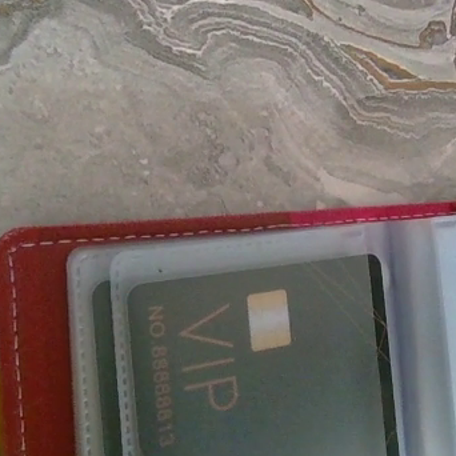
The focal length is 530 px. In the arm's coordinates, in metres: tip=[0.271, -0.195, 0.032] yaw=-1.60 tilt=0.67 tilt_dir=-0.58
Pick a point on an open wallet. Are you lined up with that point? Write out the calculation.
Open wallet: pixel (36, 278)
Spot straight below the gripper: (252, 388)
Gap right in the picture ≈ -0.039 m
Gap up in the picture ≈ 0.021 m
Picture right, in the arm's axes = (cos(yaw), sin(yaw)) = (cos(-1.60), sin(-1.60)) = (-0.029, -1.000)
Picture up, in the arm's axes = (-sin(yaw), cos(yaw)) = (1.000, -0.029)
Move = gap right × picture right + gap up × picture up = -0.039 × (-0.029, -1.000) + 0.021 × (1.000, -0.029) = (0.022, 0.038) m
Target = tip + move = (0.271, -0.195) + (0.022, 0.038) = (0.293, -0.157) m
Distance to move = √(0.022² + 0.038²) = 0.044 m
Lined up (within 0.02 m)? 0.044 ≥ 0.02, so no
